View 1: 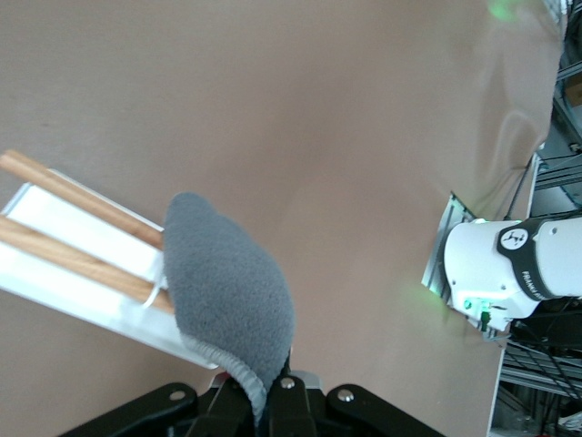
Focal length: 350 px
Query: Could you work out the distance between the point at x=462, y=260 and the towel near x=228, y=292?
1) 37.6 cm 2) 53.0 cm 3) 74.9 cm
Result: 2)
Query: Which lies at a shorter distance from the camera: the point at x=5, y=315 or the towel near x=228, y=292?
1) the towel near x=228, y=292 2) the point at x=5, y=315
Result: 1)
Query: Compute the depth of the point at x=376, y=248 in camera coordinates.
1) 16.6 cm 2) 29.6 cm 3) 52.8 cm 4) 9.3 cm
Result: 3)
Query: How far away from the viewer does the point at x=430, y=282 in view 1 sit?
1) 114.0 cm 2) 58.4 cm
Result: 2)
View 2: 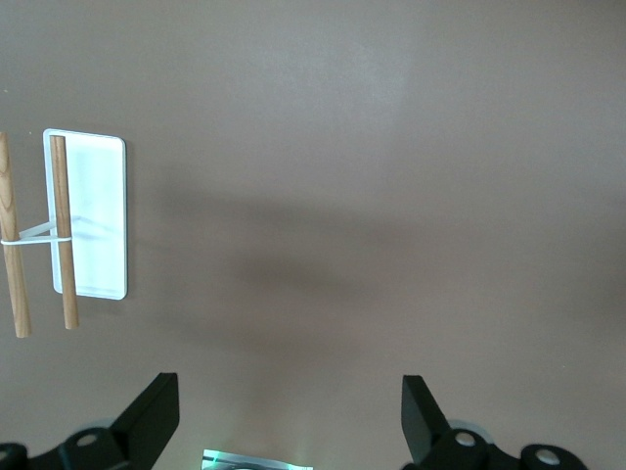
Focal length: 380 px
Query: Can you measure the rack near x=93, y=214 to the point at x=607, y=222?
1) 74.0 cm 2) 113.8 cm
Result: 1)
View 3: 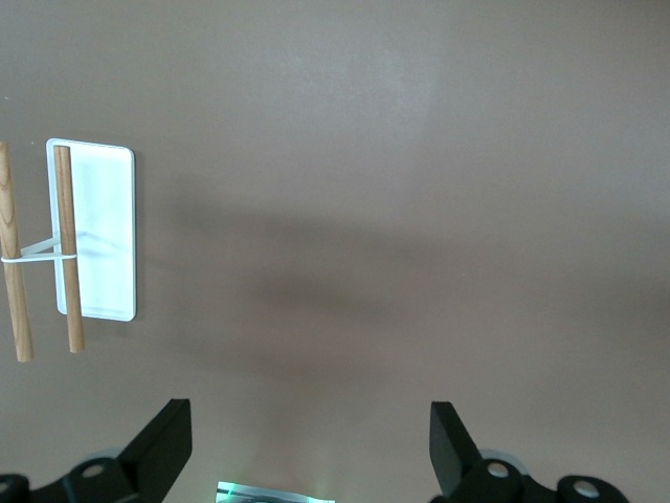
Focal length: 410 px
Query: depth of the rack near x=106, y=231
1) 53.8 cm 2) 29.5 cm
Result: 1)
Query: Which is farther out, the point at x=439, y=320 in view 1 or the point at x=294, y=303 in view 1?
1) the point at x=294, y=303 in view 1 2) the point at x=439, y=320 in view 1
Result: 2)
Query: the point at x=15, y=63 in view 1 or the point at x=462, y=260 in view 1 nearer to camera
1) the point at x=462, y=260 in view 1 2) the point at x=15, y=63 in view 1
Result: 2)
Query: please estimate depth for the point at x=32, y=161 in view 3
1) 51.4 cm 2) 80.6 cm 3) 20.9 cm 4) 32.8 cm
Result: 1)
